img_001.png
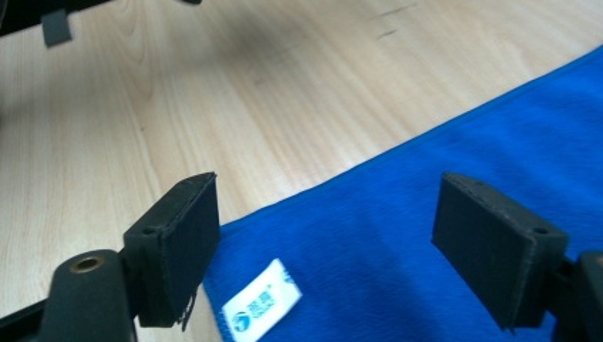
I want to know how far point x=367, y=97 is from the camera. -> around 19.6 centimetres
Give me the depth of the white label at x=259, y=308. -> around 13.6 centimetres
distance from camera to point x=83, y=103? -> around 21.5 centimetres
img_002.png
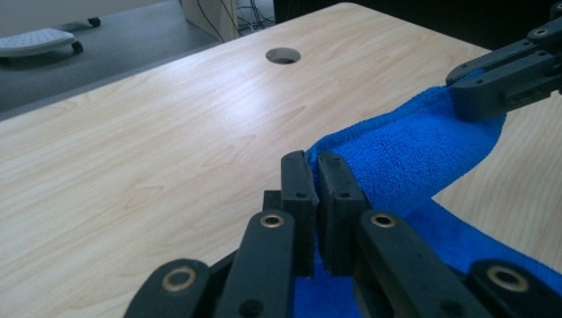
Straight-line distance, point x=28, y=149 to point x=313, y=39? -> around 37.9 centimetres
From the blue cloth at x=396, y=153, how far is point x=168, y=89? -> around 29.9 centimetres
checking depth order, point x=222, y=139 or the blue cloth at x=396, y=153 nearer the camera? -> the blue cloth at x=396, y=153
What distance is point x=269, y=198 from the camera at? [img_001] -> around 16.6 centimetres
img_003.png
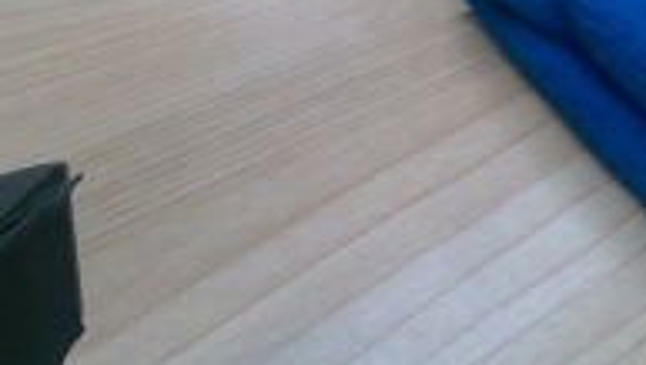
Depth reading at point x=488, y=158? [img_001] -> around 16.6 centimetres
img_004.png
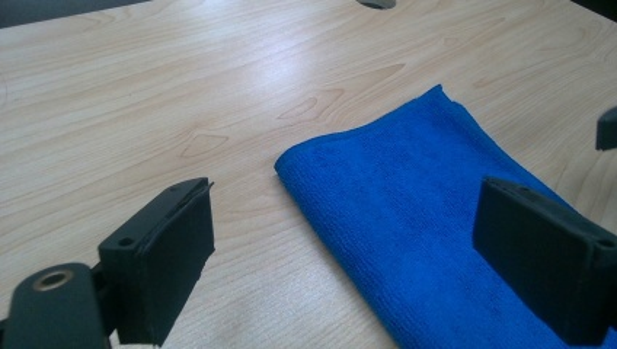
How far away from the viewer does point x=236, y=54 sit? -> around 25.9 centimetres
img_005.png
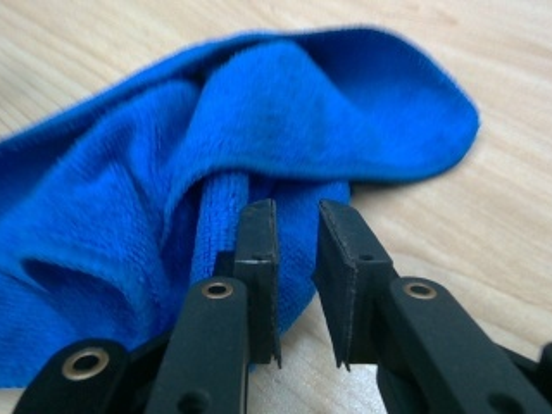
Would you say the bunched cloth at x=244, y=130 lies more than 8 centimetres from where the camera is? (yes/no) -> yes
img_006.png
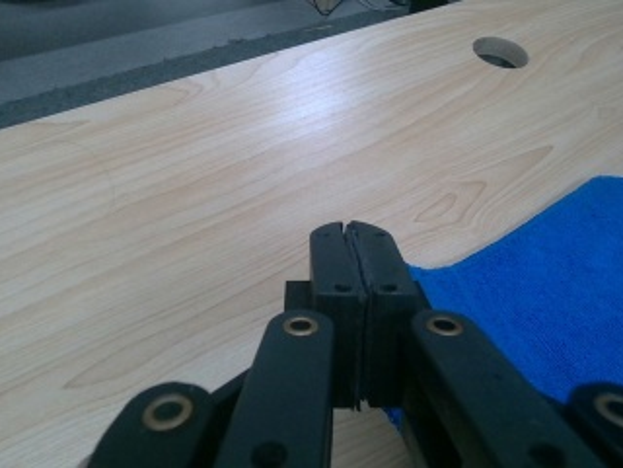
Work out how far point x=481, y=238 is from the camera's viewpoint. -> around 24.6 centimetres
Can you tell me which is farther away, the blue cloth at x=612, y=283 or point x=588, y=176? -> point x=588, y=176
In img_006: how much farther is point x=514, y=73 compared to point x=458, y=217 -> around 9.9 centimetres
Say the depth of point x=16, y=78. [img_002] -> around 137.0 centimetres
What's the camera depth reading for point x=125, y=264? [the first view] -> around 6.4 centimetres
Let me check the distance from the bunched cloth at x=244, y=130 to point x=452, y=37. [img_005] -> around 16.8 centimetres
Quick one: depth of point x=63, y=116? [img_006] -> around 27.5 centimetres
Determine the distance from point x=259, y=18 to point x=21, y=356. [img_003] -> around 12.6 centimetres
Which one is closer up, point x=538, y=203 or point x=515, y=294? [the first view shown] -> point x=515, y=294
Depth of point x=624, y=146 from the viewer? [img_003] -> around 16.0 centimetres
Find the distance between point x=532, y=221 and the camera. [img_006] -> around 25.3 centimetres
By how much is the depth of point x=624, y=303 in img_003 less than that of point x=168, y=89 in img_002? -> 19.2 centimetres
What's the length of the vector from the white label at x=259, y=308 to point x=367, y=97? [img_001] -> around 13.7 centimetres
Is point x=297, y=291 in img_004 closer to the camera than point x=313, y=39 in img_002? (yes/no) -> yes
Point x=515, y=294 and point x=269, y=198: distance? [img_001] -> around 11.9 centimetres
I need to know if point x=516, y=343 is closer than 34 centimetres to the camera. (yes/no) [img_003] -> yes
